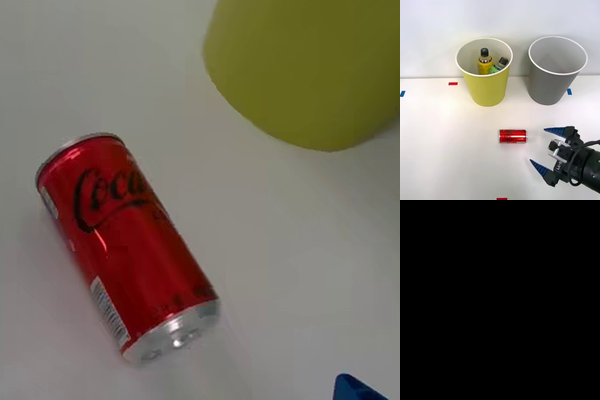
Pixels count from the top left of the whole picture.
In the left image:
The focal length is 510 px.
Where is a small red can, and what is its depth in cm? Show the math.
Location: (126, 246)
Endpoints: (75, 143), (180, 347)
Apparent size = √((180 - 75)² + (347 - 143)²) = 229 px
Physical size ≈ 11.1 cm
Distance from the camera = focal length · physical size / apparent size = 510 · 11.1 / 229 = 24.7 cm
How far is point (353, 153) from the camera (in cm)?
39.2
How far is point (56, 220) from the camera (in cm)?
25.1
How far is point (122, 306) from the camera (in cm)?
22.1
